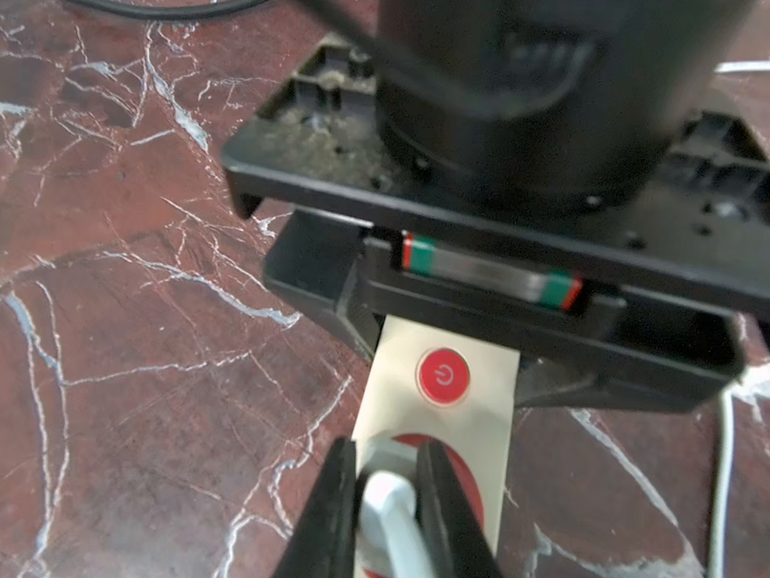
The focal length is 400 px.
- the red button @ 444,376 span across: 1.6 cm
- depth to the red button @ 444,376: 12.8 cm
